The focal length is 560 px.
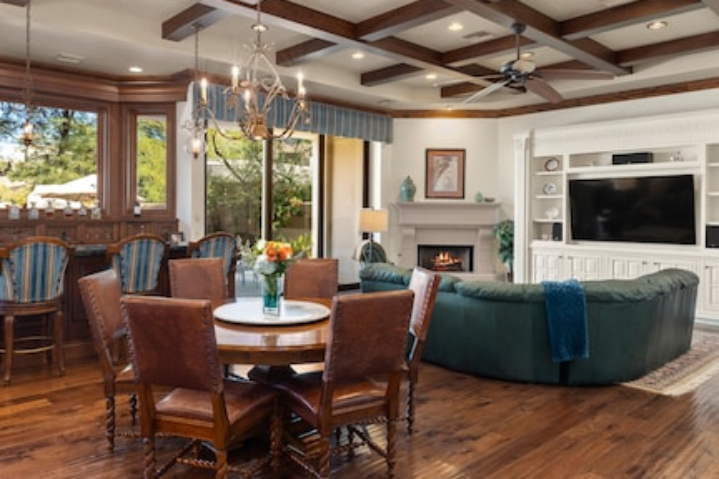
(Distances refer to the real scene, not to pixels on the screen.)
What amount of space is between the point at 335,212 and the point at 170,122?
3.06 meters

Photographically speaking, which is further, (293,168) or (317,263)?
(293,168)

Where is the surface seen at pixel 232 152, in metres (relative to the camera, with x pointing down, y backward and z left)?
(-1.16, -7.25, 1.69)

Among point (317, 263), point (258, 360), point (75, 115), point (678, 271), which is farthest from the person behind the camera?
point (75, 115)

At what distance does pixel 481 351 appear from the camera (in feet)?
14.6

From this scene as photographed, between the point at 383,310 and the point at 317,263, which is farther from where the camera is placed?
the point at 317,263

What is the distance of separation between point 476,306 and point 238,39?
11.9 ft

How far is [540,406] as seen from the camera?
3903 millimetres

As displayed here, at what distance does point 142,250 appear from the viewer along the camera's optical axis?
4752mm

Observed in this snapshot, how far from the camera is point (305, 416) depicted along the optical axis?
270 cm

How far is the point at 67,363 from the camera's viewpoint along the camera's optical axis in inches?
190

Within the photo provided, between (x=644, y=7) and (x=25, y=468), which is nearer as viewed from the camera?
(x=25, y=468)

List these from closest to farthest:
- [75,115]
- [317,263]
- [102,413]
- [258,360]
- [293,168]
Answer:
[258,360] < [102,413] < [317,263] < [75,115] < [293,168]

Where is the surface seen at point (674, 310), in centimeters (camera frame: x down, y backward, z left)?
(57, -482, -261)

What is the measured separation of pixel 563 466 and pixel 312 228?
19.1 ft

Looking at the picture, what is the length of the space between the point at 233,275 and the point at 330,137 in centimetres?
361

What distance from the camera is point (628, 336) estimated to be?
4341 mm

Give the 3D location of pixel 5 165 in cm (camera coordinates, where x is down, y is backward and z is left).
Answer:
(-77, -558, 367)

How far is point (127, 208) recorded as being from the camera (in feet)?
20.5

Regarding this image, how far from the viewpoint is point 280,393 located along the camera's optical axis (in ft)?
9.42

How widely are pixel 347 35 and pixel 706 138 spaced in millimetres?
4487

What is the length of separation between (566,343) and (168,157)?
464 centimetres

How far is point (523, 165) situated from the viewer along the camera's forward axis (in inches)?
320
